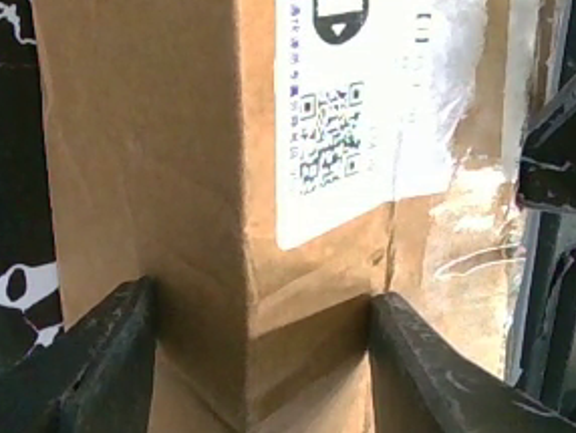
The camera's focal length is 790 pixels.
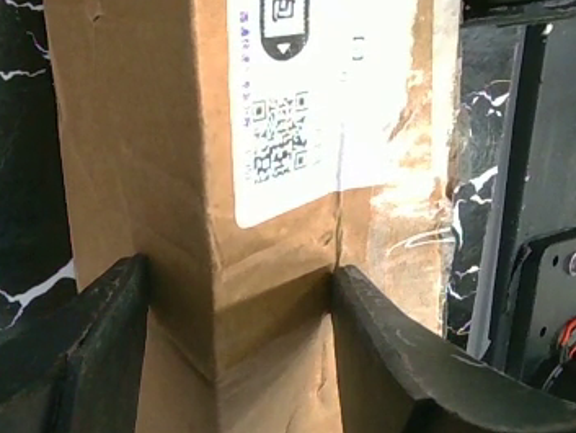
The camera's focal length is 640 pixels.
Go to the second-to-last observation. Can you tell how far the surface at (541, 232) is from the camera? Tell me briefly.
The surface at (541, 232) is at a depth of 32.2 cm.
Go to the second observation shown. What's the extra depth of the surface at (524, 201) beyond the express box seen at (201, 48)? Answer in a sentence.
The distance from the camera to the surface at (524, 201) minus the distance to the express box seen at (201, 48) comes out to 21.8 cm.
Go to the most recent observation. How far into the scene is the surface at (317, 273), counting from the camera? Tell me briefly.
The camera depth at the surface at (317, 273) is 13.8 cm.
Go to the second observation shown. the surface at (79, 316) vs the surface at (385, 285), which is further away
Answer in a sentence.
Out of the surface at (79, 316) and the surface at (385, 285), the one further from the camera is the surface at (385, 285).
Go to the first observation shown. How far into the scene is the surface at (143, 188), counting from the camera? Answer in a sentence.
From the lens, the surface at (143, 188) is about 13.1 cm away.
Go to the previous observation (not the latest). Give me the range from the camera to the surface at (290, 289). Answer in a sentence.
The distance from the camera to the surface at (290, 289) is 12.5 cm.
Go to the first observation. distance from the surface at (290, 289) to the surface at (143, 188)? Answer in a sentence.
As the crow flies, the surface at (290, 289) to the surface at (143, 188) is 3.0 cm.
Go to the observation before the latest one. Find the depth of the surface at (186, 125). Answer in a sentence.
The estimated depth of the surface at (186, 125) from the camera is 11.7 cm.
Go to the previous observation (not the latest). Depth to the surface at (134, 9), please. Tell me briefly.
The depth of the surface at (134, 9) is 11.9 cm.
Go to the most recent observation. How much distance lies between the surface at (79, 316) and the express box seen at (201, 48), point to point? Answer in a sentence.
The distance of the surface at (79, 316) from the express box seen at (201, 48) is about 4.9 cm.
